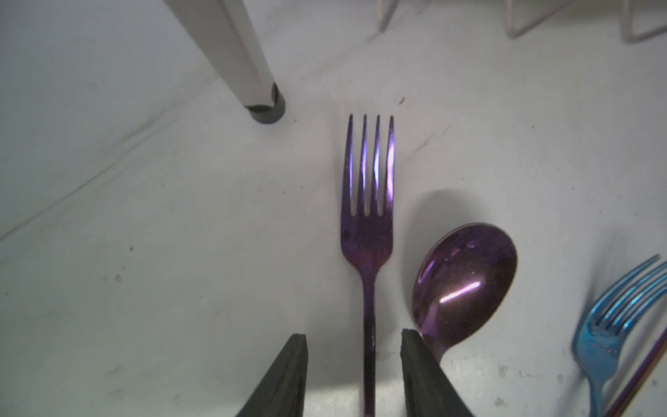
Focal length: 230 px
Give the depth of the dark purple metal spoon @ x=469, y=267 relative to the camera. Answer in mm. 93
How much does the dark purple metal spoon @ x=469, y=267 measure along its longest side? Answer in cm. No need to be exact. 5
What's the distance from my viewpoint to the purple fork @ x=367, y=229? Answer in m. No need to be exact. 0.10
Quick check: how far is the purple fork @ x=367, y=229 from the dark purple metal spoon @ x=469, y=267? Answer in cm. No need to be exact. 4
